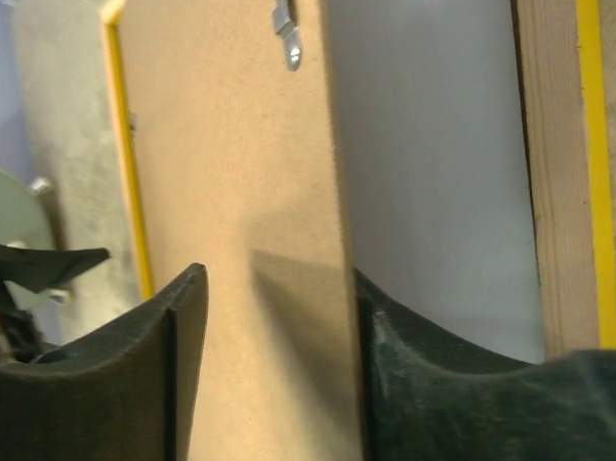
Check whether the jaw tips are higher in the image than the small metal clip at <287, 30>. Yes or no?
No.
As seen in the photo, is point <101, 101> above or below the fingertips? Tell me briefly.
Point <101, 101> appears above the fingertips in the photo.
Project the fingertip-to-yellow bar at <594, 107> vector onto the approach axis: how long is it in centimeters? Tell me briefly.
Roughly 3.1 centimeters.
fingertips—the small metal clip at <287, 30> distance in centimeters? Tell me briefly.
Estimated at 7.5 centimeters.
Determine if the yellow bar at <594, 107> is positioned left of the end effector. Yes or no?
no
